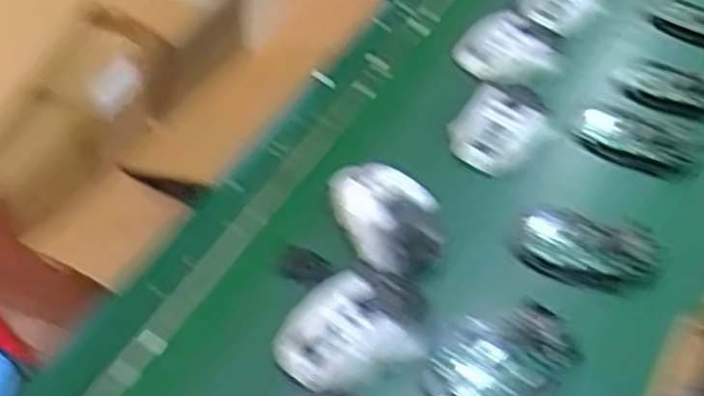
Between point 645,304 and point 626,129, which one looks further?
point 626,129

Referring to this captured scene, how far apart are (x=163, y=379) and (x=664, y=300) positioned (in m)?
0.424

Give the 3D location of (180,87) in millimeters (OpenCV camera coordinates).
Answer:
(-349, -224, 1590)

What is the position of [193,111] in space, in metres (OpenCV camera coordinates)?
(-0.333, -0.182, 1.636)

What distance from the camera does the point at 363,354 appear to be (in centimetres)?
53.0

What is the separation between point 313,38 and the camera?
5.077 ft

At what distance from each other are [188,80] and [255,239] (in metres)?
1.118

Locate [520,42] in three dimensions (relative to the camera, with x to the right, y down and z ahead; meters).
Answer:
(0.168, -0.155, 0.759)

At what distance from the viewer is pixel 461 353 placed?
549 mm

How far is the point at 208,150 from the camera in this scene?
1.640m

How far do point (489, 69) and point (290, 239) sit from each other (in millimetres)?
287

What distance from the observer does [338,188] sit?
638 millimetres

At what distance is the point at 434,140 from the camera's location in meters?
0.696

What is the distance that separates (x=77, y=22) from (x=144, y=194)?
0.407 m

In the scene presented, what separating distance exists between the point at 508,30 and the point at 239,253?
1.174ft

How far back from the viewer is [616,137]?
70.8 cm

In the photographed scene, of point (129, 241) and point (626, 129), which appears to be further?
point (129, 241)

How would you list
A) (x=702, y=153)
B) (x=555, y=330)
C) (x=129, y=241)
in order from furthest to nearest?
(x=129, y=241), (x=702, y=153), (x=555, y=330)

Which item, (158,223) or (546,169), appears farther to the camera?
(158,223)

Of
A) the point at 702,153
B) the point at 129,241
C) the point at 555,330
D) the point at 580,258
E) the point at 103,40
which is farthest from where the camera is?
the point at 103,40

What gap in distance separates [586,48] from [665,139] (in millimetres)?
143

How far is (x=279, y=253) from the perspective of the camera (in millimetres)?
600

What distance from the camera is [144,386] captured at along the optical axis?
66.6cm
